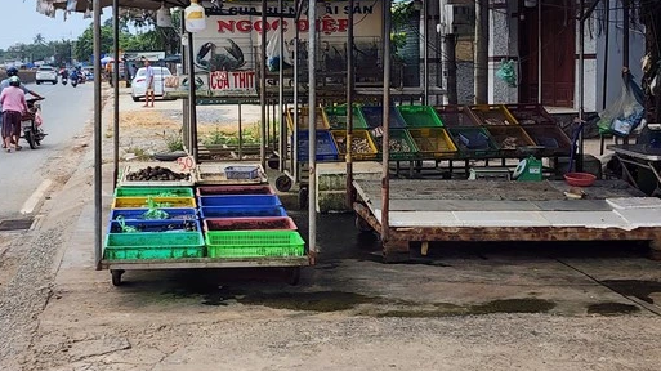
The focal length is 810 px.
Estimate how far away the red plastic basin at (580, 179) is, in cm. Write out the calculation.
Edge pixels: (564, 179), (596, 180)
Real size ≈ 29.9 cm
Size in pixels = √((596 − 564)² + (180 − 179)²) = 32 px
Distance = focal length × real size / size in pixels = 810 × 29.9 / 32 = 756.8 cm
